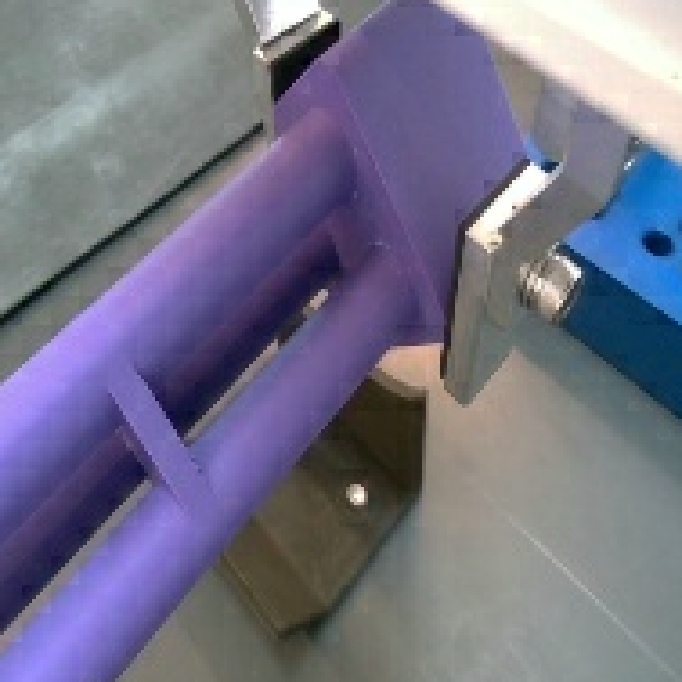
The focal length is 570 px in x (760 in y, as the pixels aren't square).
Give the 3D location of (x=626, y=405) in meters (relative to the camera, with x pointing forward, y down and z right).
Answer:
(0.342, 0.030, 0.177)

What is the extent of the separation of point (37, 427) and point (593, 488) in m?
0.304

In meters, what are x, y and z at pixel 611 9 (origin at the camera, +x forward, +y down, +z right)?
(0.060, -0.026, 0.029)

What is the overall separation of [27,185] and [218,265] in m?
0.395

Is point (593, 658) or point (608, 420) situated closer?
point (593, 658)

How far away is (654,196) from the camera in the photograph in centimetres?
36.0

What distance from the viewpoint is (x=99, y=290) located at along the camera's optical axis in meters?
0.429

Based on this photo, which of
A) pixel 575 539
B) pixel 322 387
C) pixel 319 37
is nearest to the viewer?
pixel 322 387

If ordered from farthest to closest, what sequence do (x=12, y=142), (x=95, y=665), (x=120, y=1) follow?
(x=120, y=1), (x=12, y=142), (x=95, y=665)

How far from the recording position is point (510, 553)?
301mm

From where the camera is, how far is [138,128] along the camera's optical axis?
46.4 centimetres

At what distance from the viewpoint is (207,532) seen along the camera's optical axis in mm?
99

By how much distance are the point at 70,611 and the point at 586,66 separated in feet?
0.314

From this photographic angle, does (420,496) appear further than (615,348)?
No

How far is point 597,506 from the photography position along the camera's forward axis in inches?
12.23

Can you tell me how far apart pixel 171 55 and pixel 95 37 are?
0.057 metres

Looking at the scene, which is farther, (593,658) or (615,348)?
(615,348)

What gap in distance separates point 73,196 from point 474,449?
1.083ft

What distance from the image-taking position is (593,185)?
0.096m

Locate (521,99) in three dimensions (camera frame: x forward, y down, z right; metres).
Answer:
(0.509, -0.163, 0.163)

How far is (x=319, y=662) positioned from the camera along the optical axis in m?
0.281

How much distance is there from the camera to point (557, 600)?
286 mm
